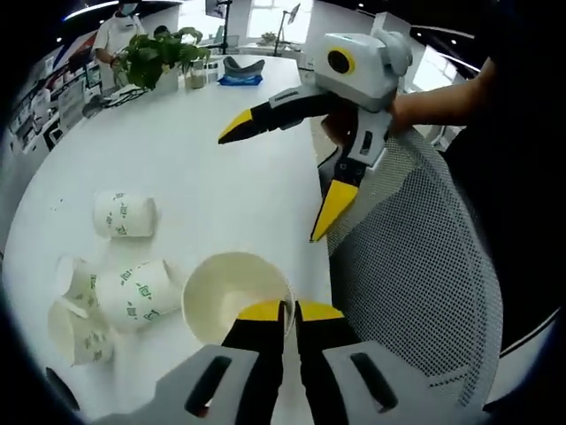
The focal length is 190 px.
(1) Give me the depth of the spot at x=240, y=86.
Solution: Depth: 23.5 inches.
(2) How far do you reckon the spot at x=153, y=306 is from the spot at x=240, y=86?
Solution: Around 29.4 inches.
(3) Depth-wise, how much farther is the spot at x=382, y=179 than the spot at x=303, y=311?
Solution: The spot at x=382, y=179 sits 6.9 inches further back.
